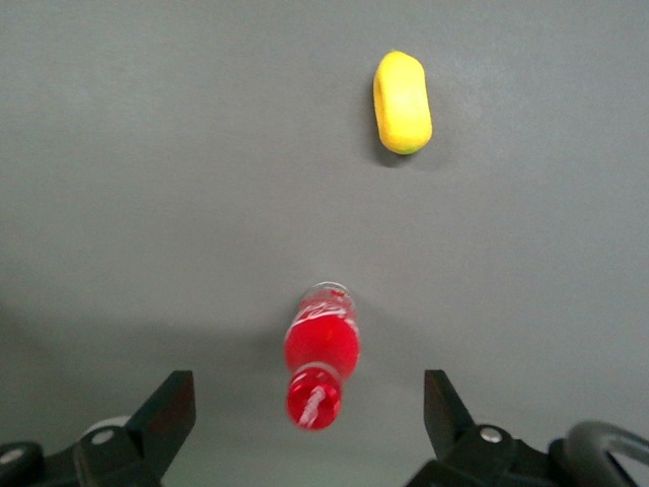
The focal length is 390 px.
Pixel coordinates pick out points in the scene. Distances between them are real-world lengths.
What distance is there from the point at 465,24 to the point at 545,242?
21.3cm

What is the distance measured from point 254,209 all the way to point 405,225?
0.142 meters

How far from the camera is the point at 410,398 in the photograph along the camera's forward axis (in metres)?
0.383

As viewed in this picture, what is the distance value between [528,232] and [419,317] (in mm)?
130

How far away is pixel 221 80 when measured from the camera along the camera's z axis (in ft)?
1.167

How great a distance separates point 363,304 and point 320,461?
167mm

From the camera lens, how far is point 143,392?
1.269 feet

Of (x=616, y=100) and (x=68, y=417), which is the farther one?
(x=68, y=417)

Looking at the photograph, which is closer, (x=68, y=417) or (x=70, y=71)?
(x=70, y=71)

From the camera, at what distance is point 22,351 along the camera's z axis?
1.264ft

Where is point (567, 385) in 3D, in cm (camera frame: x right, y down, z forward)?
(23.3, 13.8, 37.9)

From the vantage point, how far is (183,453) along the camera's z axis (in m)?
0.393

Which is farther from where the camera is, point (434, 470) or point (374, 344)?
point (374, 344)

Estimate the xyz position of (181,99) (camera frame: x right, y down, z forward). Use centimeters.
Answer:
(-13.7, -13.3, 35.8)

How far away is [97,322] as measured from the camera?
1.248 ft

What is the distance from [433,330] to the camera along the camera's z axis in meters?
0.375

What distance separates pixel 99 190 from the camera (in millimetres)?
368

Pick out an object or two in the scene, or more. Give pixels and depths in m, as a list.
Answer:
- upright coke bottle [319, 353]: 0.228 m
